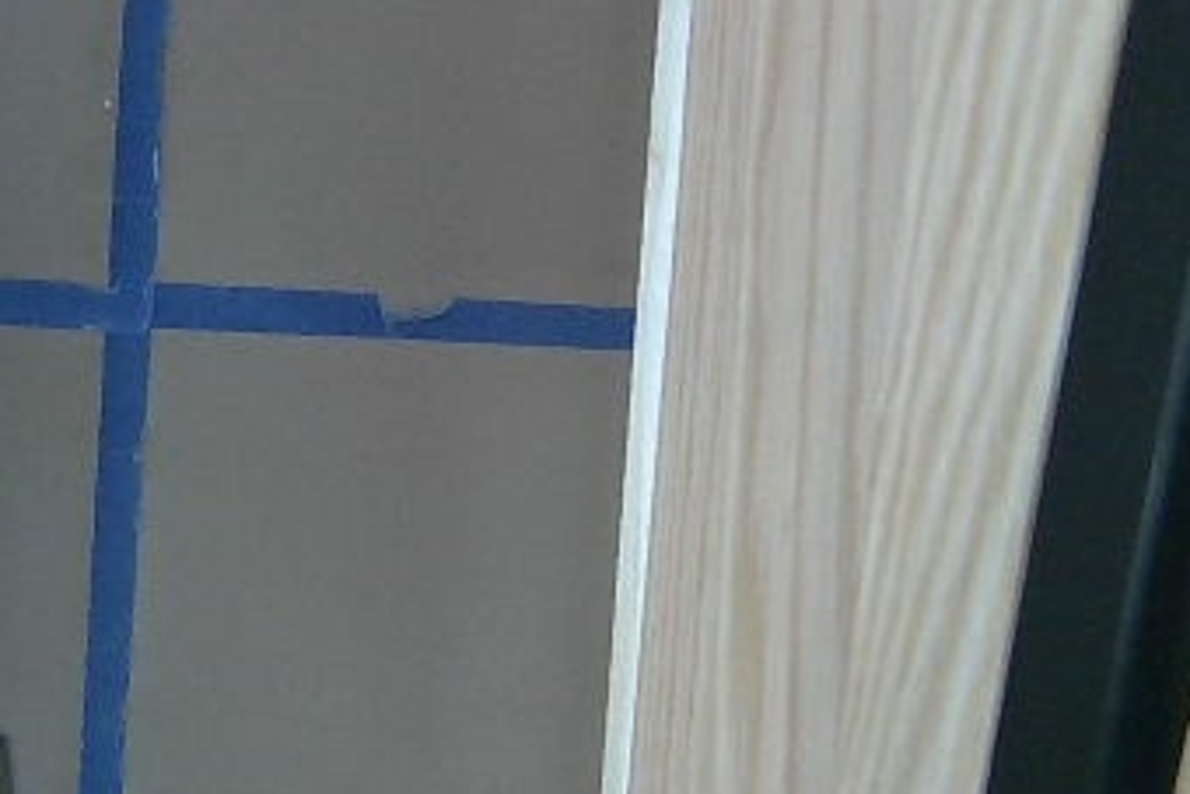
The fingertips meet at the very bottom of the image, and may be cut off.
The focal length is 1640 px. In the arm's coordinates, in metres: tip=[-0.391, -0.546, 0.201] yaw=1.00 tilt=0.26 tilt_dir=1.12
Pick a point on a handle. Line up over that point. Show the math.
Handle: pixel (1125, 596)
Spot straight below the gripper: (223, 407)
Gap right in the picture ≈ 0.027 m
Gap up in the picture ≈ 0.032 m, after correcting for the viewing angle (in raw pixels, the point is below the landing spot)
Picture right, in the arm's axes = (cos(yaw), sin(yaw)) = (cos(1.00), sin(1.00)) = (0.540, 0.841)
Picture up, in the arm's axes = (-sin(yaw), cos(yaw)) = (-0.841, 0.540)
Move = gap right × picture right + gap up × picture up = 0.027 × (0.540, 0.841) + 0.032 × (-0.841, 0.540) = (-0.012, 0.040) m
New position = tip + move = (-0.391, -0.546) + (-0.012, 0.040) = (-0.403, -0.506) m
Length of the move = √((-0.012)² + 0.040²) = 0.042 m
Lined up to begin with (within 0.02 m)? 0.042 ≥ 0.02, so no
